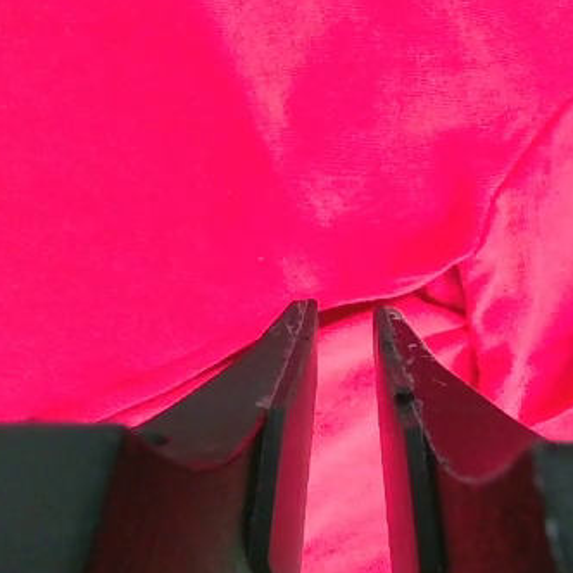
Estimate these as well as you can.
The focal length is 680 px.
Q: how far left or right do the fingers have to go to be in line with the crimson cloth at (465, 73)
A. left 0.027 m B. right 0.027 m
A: B.
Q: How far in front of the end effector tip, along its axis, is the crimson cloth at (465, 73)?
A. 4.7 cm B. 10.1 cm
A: A.
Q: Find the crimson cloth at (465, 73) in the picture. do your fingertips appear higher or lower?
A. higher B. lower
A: B.
